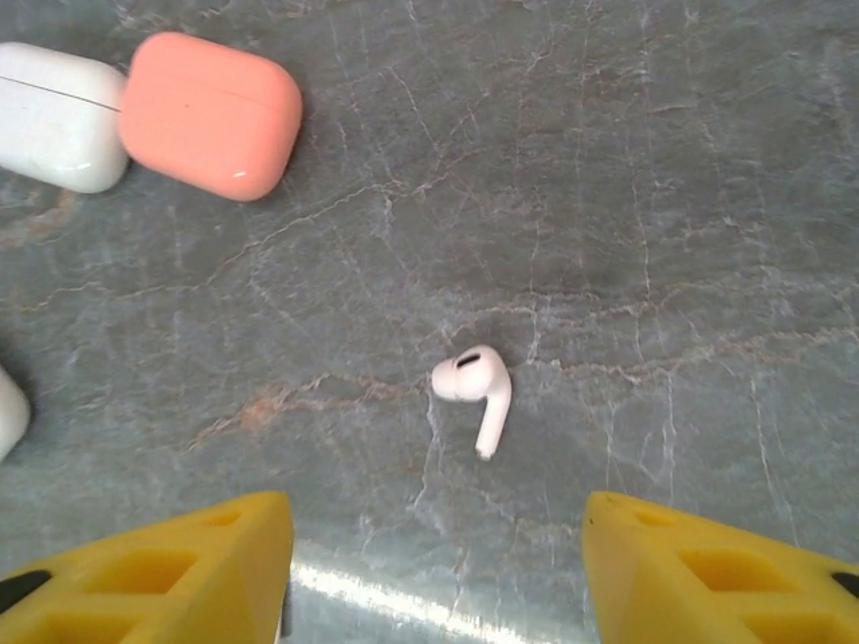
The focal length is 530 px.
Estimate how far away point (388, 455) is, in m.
0.169
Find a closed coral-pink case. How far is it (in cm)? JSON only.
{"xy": [208, 114], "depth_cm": 15.9}
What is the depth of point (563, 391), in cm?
15.5
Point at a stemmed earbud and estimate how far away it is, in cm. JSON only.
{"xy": [473, 392], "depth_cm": 15.0}
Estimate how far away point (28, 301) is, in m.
0.203
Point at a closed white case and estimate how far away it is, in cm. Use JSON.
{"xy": [54, 114], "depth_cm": 17.4}
